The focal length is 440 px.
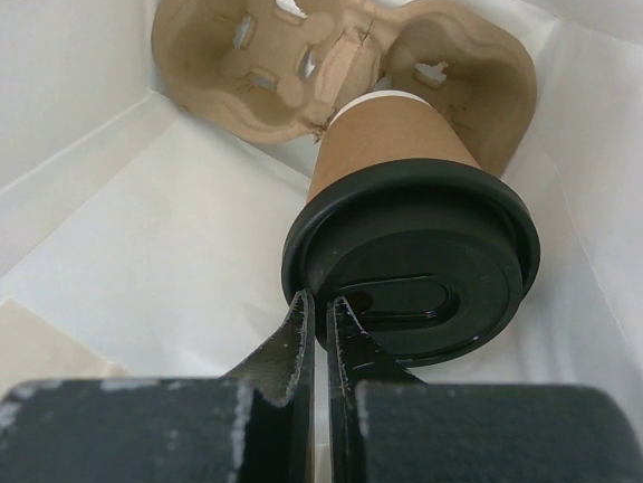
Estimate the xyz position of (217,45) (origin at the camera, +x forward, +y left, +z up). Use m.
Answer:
(0.276, 0.066, 0.123)

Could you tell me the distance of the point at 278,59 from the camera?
0.896ft

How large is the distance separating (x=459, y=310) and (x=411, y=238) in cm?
3.6

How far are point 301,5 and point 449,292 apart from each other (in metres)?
0.193

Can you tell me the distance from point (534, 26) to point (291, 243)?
0.214 meters

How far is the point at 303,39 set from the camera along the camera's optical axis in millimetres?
261

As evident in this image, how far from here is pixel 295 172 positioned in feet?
1.032

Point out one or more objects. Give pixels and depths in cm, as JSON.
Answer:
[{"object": "tray", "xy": [243, 46], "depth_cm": 27.6}, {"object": "coffee cup", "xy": [389, 140], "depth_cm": 15.6}]

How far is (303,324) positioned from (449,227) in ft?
0.169

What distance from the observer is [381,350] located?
92mm

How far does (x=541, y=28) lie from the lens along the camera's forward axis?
0.833 ft

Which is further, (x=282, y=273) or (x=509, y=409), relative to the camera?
(x=282, y=273)

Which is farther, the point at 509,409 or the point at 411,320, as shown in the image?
the point at 411,320

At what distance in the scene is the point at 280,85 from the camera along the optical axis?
27.7 centimetres

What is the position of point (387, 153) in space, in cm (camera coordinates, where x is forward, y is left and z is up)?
(14.7, -2.2, 2.9)

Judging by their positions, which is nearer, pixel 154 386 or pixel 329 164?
pixel 154 386

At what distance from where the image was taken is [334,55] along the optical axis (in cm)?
23.1

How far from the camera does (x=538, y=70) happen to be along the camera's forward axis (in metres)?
0.261
